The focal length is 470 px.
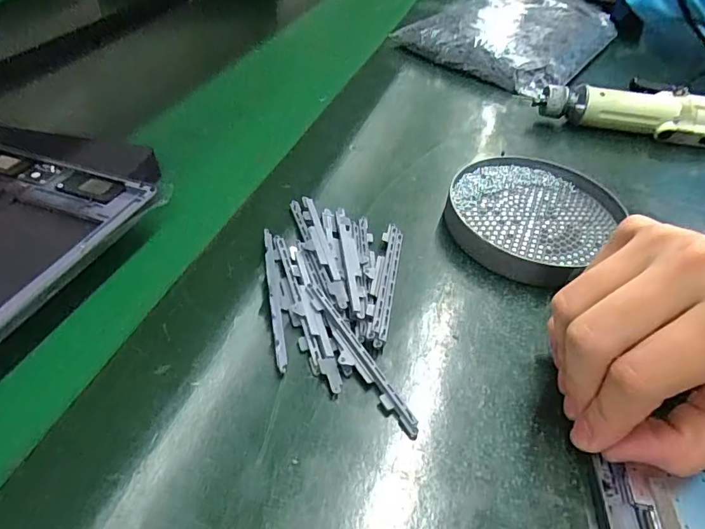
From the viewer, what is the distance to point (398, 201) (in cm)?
32.9

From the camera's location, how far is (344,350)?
0.23m

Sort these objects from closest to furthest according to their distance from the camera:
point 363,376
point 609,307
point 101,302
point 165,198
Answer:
point 609,307 < point 363,376 < point 101,302 < point 165,198

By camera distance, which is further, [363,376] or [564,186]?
[564,186]

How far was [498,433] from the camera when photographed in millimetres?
211

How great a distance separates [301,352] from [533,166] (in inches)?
8.88

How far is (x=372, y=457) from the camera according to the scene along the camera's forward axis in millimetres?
199

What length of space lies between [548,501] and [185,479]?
14.7 centimetres

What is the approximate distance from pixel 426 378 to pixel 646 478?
0.10 meters

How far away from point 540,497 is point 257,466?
0.12 m

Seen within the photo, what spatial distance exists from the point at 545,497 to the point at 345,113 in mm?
323

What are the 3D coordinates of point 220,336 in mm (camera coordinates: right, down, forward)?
(-66, 36, 232)

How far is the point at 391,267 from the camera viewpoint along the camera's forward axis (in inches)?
10.72

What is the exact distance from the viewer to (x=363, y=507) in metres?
0.18

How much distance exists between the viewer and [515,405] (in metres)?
0.22

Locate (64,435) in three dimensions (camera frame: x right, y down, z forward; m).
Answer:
(-0.118, 0.070, 0.191)

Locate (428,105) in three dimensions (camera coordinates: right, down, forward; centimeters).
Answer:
(7.3, -15.3, 44.7)

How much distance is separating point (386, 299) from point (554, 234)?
127mm

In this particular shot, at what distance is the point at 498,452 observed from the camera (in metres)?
0.20

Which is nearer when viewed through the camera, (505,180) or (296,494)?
(296,494)

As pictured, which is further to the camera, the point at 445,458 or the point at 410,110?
the point at 410,110

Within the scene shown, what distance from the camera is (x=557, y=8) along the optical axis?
1.848ft

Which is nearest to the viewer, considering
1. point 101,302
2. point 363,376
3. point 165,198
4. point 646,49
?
point 363,376
